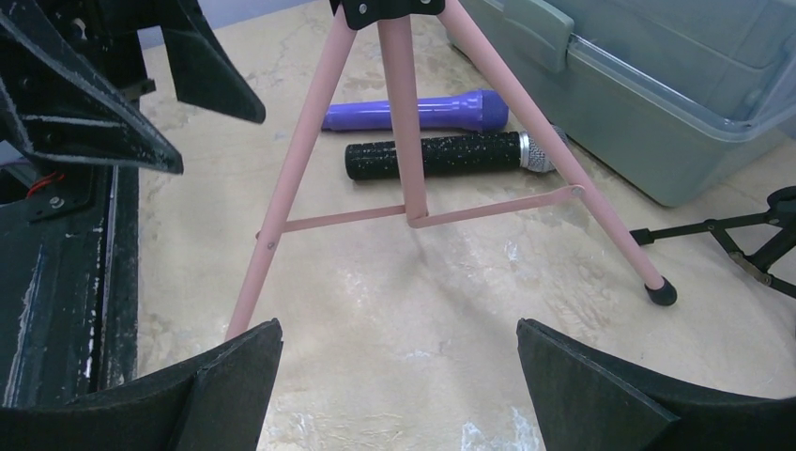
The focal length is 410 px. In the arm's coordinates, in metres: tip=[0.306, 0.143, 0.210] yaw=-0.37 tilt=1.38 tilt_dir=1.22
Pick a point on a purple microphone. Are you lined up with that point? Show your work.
Purple microphone: pixel (473, 112)
Where the gripper would land, going straight down: (425, 438)
Offset right in the image ≈ 0.071 m
Offset up in the image ≈ 0.329 m
Image right, in the arm's axes = (cos(yaw), sin(yaw)) = (cos(-0.37), sin(-0.37)) = (0.932, -0.362)
Image up, in the arm's axes = (-sin(yaw), cos(yaw)) = (0.362, 0.932)
Move = offset right * image right + offset up * image up = 0.071 * (0.932, -0.362) + 0.329 * (0.362, 0.932) = (0.185, 0.281) m
Target = tip + move = (0.306, 0.143) + (0.185, 0.281) = (0.491, 0.424) m
Distance to move = sqrt(0.185^2 + 0.281^2) = 0.336 m
Lined up (within 0.02 m)? 0.336 >= 0.02, so no
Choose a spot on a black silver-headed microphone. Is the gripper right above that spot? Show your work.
Black silver-headed microphone: pixel (482, 152)
Where the gripper would land, going straight down: (425, 438)
Offset right in the image ≈ 0.073 m
Offset up in the image ≈ 0.265 m
Image right, in the arm's axes = (cos(yaw), sin(yaw)) = (cos(-0.37), sin(-0.37)) = (0.932, -0.362)
Image up, in the arm's axes = (-sin(yaw), cos(yaw)) = (0.362, 0.932)
Move = offset right * image right + offset up * image up = 0.073 * (0.932, -0.362) + 0.265 * (0.362, 0.932) = (0.164, 0.221) m
Target = tip + move = (0.306, 0.143) + (0.164, 0.221) = (0.470, 0.364) m
Distance to move = sqrt(0.164^2 + 0.221^2) = 0.275 m
Lined up (within 0.02 m)? 0.275 >= 0.02, so no
